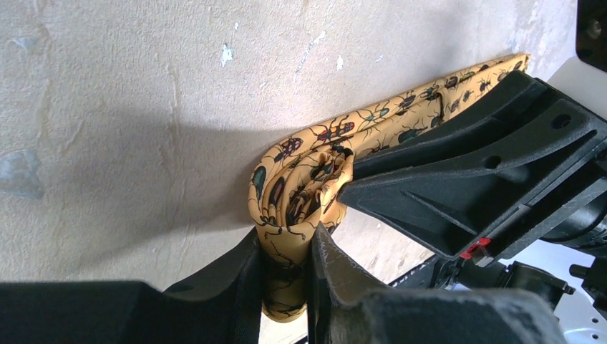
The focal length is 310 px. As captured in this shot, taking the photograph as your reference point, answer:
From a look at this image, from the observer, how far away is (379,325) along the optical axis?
0.031 m

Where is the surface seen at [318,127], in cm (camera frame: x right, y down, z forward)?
(0.6, -2.7, 17.9)

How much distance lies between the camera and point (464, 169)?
0.155 meters

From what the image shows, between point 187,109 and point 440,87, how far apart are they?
0.204 meters

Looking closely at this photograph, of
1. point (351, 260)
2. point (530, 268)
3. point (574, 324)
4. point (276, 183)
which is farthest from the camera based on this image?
point (530, 268)

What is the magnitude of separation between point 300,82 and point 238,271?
108mm

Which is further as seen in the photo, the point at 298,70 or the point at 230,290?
the point at 298,70

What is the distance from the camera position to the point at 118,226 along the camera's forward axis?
12.6 centimetres

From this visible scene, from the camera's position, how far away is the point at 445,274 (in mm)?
474

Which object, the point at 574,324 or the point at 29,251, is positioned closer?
the point at 29,251

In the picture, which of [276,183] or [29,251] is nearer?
[29,251]

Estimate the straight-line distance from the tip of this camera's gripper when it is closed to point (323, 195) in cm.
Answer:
2.2

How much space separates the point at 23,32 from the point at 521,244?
0.753ft

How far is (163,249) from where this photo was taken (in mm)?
145

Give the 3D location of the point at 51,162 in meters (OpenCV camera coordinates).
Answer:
(-0.087, -0.004, 0.103)

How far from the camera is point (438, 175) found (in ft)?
0.525

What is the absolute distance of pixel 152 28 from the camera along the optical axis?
0.108 meters

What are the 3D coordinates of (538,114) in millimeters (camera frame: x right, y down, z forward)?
(124, -33, 164)

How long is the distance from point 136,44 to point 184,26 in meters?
0.019

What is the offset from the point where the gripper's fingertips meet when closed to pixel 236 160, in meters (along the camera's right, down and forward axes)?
(-0.028, -0.032, 0.005)

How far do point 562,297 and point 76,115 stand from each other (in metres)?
0.539

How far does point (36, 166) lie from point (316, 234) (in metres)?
0.100

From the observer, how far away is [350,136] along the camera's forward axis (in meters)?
0.195

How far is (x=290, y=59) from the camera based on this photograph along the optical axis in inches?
5.99

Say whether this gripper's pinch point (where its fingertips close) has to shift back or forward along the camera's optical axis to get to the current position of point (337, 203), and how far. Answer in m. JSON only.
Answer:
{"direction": "forward", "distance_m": 0.030}

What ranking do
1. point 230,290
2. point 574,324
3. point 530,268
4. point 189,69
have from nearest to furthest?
point 230,290 < point 189,69 < point 574,324 < point 530,268

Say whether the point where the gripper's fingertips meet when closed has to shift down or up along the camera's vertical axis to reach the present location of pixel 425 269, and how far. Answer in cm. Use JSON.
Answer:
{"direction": "down", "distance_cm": 10.7}
